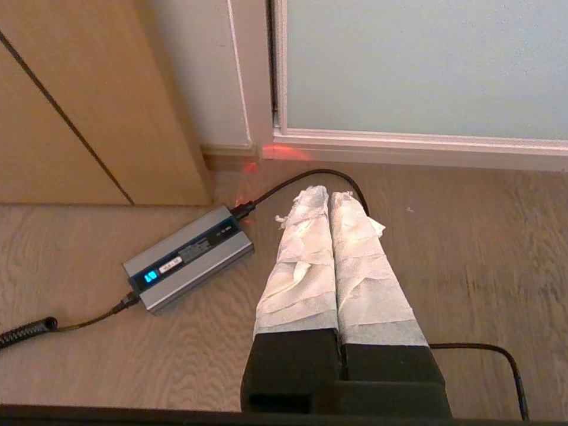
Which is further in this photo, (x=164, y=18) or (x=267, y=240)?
(x=267, y=240)

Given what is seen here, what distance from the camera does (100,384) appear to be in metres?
0.662

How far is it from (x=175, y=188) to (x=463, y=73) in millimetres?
549

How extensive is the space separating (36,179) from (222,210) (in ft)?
1.102

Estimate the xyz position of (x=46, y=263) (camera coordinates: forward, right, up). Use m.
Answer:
(0.761, -0.469, -0.100)

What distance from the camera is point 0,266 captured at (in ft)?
2.496

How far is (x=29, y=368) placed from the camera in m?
0.677

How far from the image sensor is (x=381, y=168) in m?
0.849

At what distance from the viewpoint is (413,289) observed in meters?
0.730

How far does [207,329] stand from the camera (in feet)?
2.299

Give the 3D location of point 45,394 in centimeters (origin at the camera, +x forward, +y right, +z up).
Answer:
(65.7, -40.9, -31.2)

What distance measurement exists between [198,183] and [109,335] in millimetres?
321

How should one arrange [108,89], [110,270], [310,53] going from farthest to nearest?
[110,270], [310,53], [108,89]

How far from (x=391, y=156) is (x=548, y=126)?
309 millimetres

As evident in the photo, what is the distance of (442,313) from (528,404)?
0.195 metres

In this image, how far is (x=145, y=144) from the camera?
23.61 inches

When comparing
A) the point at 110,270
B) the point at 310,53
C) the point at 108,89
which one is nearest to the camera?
the point at 108,89

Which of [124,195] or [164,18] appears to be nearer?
[164,18]

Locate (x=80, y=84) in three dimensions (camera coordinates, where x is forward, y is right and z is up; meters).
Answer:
(0.489, -0.257, 0.161)

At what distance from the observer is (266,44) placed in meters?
0.586

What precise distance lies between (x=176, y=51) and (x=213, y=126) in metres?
0.182

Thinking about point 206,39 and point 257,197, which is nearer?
point 206,39

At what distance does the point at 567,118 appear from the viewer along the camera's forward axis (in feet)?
2.432
